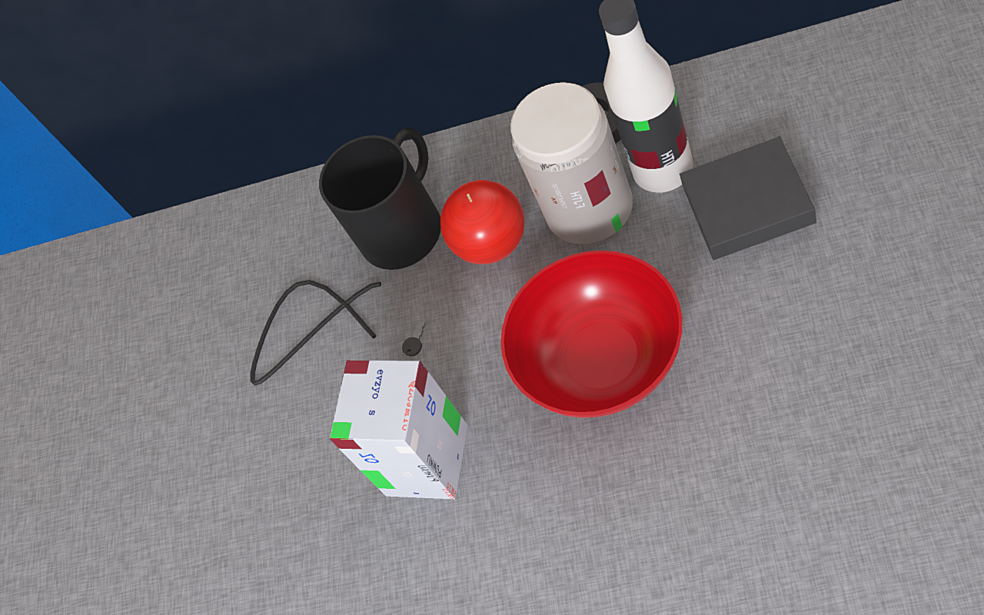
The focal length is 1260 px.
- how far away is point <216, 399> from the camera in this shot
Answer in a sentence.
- The range from the camera to point <216, 399> is 124.6 cm.
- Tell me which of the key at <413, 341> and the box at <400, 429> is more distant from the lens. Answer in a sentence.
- Looking at the key at <413, 341> and the box at <400, 429>, the one further back is the key.
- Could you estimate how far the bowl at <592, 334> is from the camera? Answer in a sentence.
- The depth of the bowl at <592, 334> is 115.8 cm.
